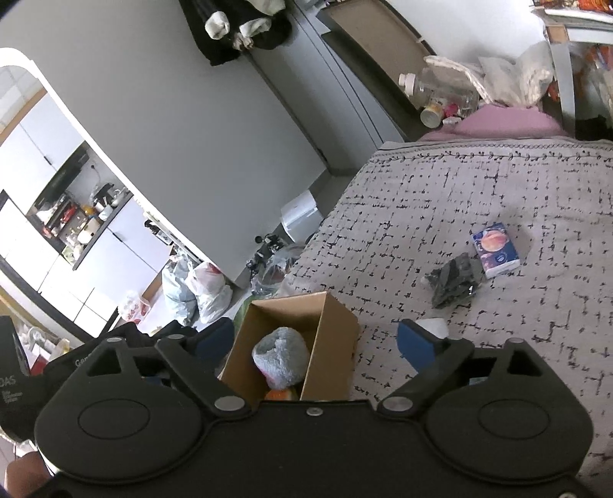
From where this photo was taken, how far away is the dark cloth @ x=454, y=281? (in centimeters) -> Maybe 32.7 centimeters.
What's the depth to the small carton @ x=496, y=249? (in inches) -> Looks like 12.4 inches.
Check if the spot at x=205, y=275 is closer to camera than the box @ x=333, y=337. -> no
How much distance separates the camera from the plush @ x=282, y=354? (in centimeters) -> Approximately 35.1 centimeters.
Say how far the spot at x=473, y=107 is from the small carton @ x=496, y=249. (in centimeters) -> Close to 47.3 centimeters.
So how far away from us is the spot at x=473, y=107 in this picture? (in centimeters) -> It's roughly 57.3 centimeters from the lens.
